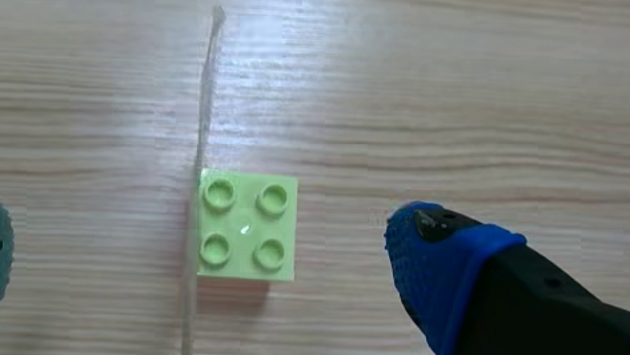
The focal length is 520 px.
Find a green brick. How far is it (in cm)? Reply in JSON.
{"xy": [247, 211], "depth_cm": 15.8}
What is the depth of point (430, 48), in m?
0.226
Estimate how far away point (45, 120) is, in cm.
19.4
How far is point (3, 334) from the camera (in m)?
0.178
